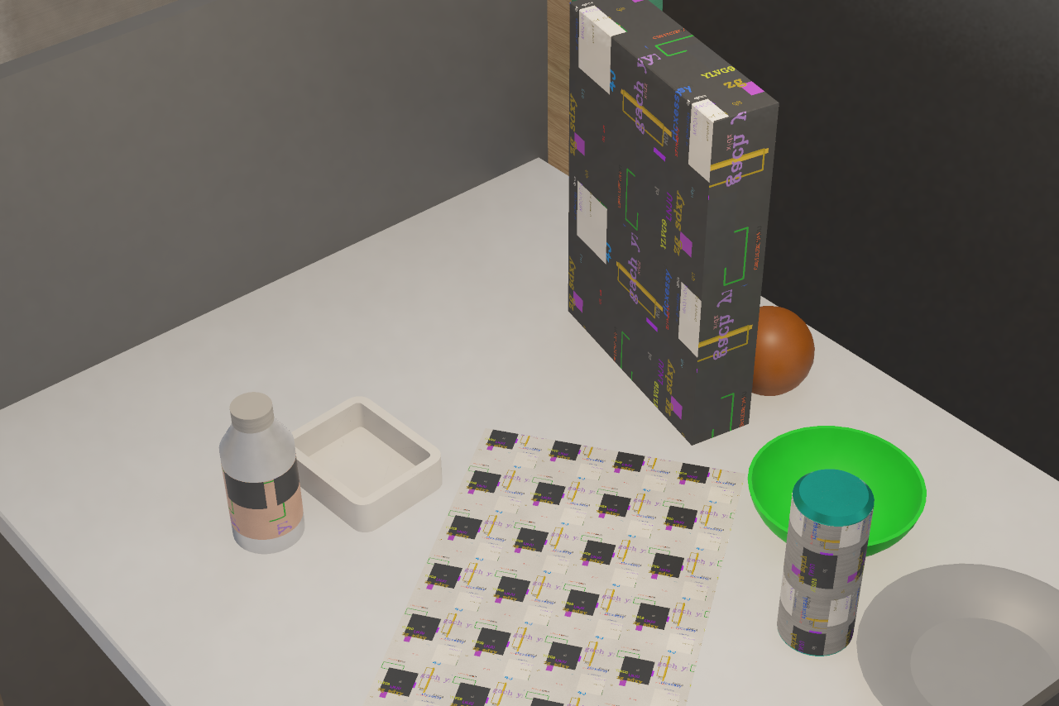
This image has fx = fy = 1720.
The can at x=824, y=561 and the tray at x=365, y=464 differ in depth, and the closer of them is the can.
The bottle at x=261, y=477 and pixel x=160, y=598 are 0.12 meters apart.
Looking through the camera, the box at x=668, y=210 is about 1.27 meters away.
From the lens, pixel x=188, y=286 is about 1.47 meters away.
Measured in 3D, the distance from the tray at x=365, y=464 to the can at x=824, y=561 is 0.39 meters.
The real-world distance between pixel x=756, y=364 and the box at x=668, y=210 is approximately 0.16 meters.
